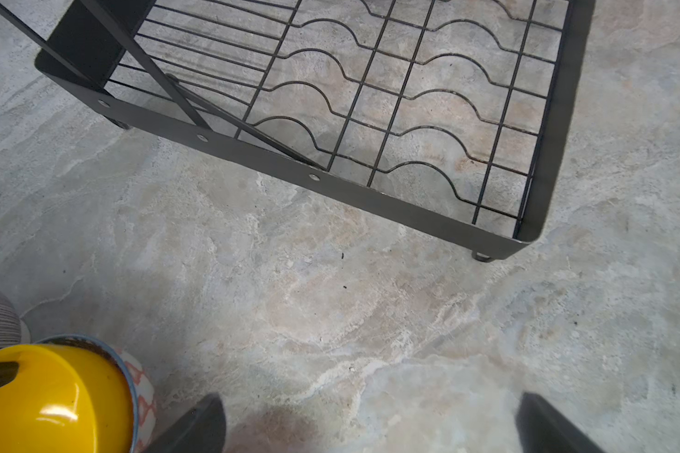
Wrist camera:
**Question:** left or right: which way must the plain yellow bowl at (42, 436) be moved to line up with the gripper?
**Answer:** right

**Question:** Which way, left or right, should the plain yellow bowl at (42, 436) be dragged across the image to reach the dish rack at (400, 101)?
**Answer:** right

**Question:** Starting from the dish rack at (400, 101), which way in the image do you go to reach the plain yellow bowl at (42, 436): up or down?
**Answer:** down

